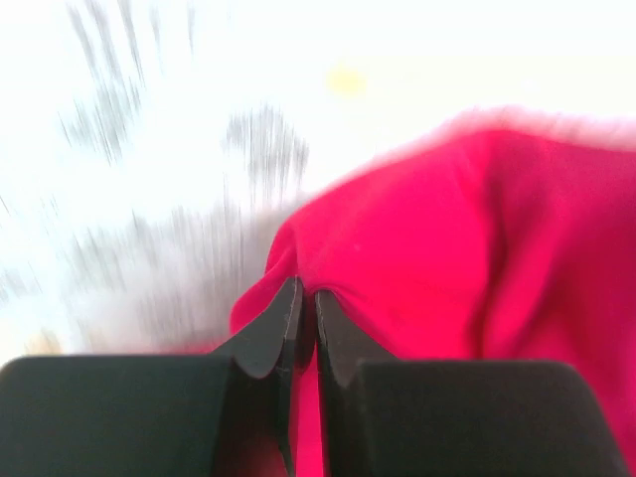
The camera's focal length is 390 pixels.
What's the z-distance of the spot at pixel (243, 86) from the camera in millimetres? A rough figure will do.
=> 245
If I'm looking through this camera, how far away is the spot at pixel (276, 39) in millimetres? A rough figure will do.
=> 247
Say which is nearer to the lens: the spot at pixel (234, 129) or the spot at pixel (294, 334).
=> spot at pixel (294, 334)
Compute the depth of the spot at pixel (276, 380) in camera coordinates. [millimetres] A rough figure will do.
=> 74
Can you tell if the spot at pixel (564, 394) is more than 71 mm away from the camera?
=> No
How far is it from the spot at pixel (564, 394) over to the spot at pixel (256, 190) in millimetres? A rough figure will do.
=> 226
